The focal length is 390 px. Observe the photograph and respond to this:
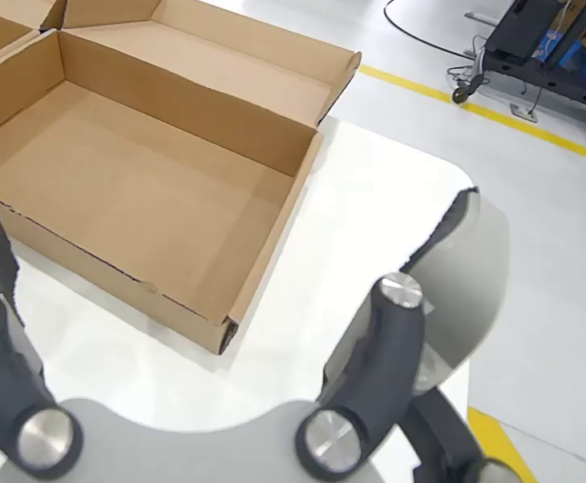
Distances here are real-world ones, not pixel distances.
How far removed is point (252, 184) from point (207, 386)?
19.8cm

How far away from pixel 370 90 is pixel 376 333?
66.70 inches

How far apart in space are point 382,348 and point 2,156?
0.402 metres

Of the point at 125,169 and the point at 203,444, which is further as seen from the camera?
the point at 125,169

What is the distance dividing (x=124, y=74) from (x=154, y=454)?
0.420 meters

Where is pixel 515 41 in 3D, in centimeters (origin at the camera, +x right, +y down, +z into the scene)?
(98.3, -87.4, 172.8)

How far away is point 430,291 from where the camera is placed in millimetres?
95

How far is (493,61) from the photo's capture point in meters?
1.718

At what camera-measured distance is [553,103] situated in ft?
6.405

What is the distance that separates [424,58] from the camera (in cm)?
189.4

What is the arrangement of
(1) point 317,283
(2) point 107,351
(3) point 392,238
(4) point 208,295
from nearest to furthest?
(2) point 107,351 → (4) point 208,295 → (1) point 317,283 → (3) point 392,238

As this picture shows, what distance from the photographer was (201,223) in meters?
0.353

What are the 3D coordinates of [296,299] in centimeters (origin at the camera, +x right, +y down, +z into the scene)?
(0.0, 4.8, 34.1)

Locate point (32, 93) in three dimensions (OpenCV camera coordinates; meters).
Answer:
(-0.291, -0.163, 0.360)

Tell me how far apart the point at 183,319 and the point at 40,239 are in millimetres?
127

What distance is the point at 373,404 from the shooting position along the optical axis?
75 mm

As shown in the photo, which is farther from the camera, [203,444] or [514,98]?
[514,98]

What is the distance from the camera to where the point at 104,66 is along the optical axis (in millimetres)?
375

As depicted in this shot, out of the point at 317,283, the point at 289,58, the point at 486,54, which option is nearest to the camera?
the point at 317,283

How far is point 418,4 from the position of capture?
2.299 m

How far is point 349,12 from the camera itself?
79.90 inches

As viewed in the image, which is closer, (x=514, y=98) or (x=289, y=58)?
(x=289, y=58)

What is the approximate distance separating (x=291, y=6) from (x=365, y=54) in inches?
20.57
